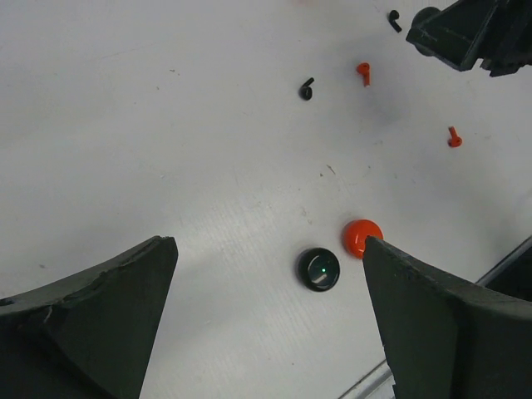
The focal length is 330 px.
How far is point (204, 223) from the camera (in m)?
0.344
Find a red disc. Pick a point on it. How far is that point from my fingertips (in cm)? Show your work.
Where the fingertips would meet: pixel (266, 242), depth ≈ 14.9 cm
Red disc: pixel (359, 230), depth ≈ 38.2 cm
Ahead = object depth − fingertip depth = 38.2 − 14.9 = 23.3 cm
Right of the fingertips ≈ 10.9 cm
Down from the fingertips ≈ 1.5 cm
Distance = √(ahead² + right² + down²) = √(23.3² + 10.9² + 1.5²) = 25.8 cm
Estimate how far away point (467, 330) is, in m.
0.069
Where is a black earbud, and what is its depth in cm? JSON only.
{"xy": [305, 91], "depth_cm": 40.2}
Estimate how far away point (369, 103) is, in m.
0.440
